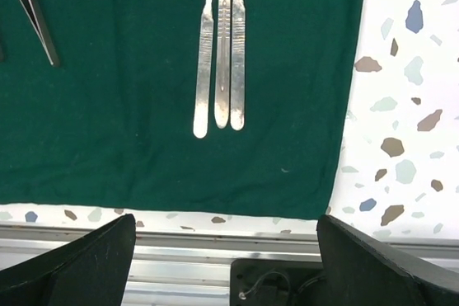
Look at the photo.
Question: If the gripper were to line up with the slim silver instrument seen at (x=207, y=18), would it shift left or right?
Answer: left

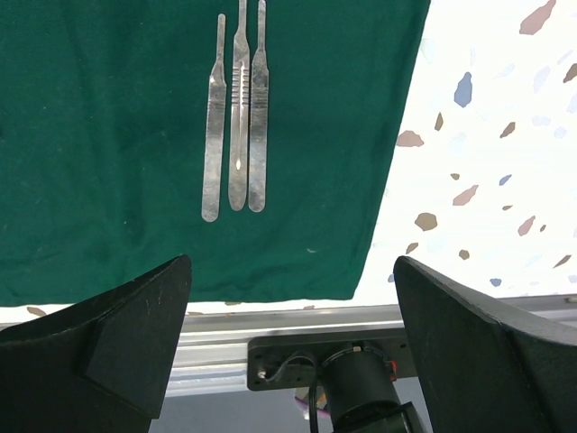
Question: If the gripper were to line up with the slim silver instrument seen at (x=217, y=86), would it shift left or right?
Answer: left

